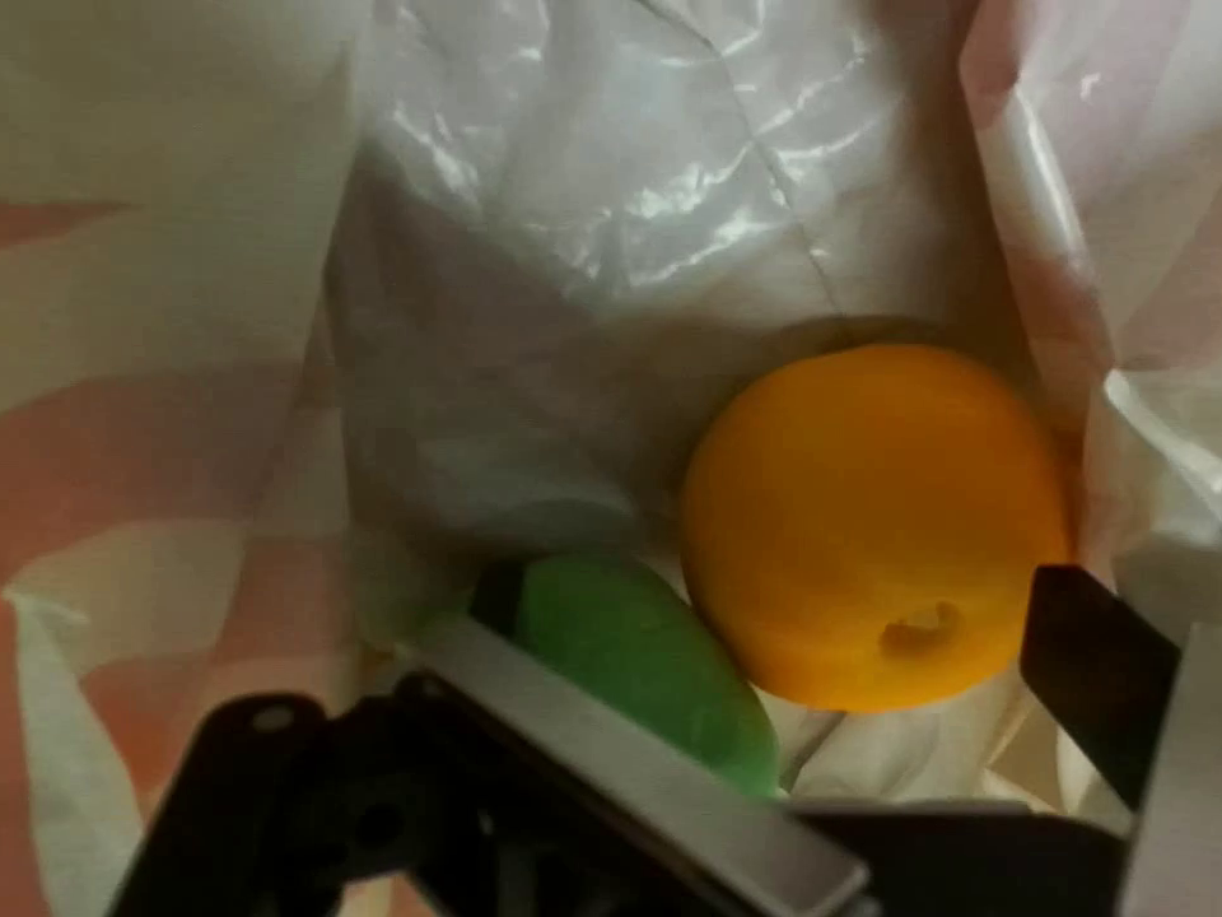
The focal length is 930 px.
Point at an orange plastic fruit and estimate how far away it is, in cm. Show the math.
Pixel: (866, 510)
Opposite edges: (683, 564), (1064, 495)
Apparent span = √((1064 − 683)² + (564 − 495)²) = 387 px
Physical span ≈ 7.2 cm
Depth = focal length × physical span / apparent span = 930 × 7.2 / 387 = 17.3 cm
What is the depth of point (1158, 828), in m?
0.084
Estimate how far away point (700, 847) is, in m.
0.078
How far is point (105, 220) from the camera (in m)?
0.139
